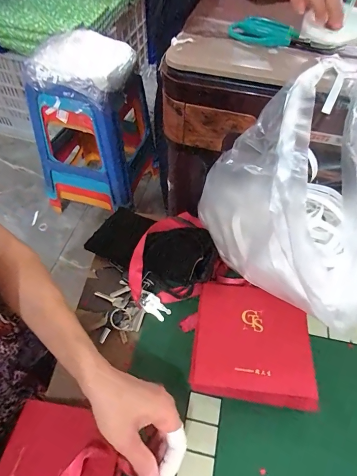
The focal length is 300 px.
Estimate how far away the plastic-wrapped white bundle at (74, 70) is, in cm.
85.9
